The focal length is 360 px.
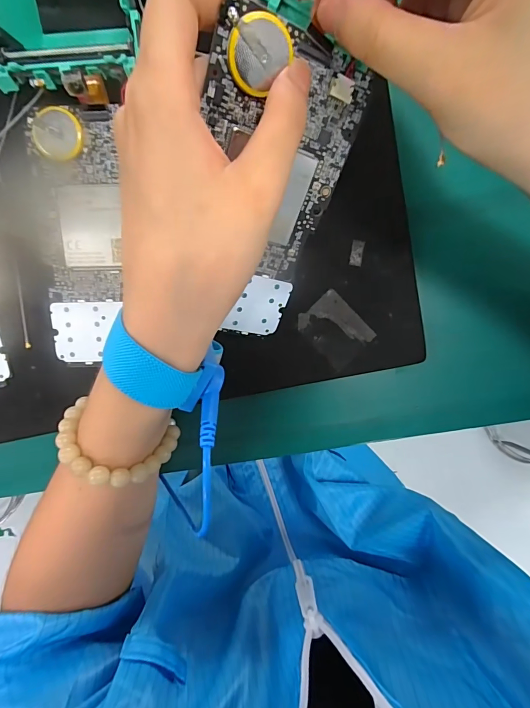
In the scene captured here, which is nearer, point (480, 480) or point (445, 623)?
point (445, 623)

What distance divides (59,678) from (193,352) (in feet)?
0.564

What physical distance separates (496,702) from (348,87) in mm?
282

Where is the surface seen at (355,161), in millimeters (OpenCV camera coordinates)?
(48, -103, 194)

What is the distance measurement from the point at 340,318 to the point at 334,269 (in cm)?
2.8

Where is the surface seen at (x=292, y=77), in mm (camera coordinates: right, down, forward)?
(10, -99, 130)

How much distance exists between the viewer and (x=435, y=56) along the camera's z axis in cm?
11.7

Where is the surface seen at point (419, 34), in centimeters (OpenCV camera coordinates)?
(4.9, -10.3, 11.7)

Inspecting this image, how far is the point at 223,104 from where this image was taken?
0.139 m

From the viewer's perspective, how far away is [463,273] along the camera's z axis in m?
0.244

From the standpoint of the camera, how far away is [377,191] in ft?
0.653

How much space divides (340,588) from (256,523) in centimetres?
12.0

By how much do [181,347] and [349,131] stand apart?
0.391ft

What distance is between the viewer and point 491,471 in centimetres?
98.3

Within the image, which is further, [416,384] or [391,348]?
[416,384]

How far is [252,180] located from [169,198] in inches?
1.09

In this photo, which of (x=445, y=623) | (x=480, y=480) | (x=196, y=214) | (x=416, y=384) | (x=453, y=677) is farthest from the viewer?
(x=480, y=480)

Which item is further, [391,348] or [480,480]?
[480,480]

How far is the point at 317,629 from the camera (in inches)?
7.23

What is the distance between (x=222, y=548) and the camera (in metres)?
0.284

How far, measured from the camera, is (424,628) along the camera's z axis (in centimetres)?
22.6

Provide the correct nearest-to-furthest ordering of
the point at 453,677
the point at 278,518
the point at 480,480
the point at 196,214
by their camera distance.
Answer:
the point at 196,214 → the point at 453,677 → the point at 278,518 → the point at 480,480

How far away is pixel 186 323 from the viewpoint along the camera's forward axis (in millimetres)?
126
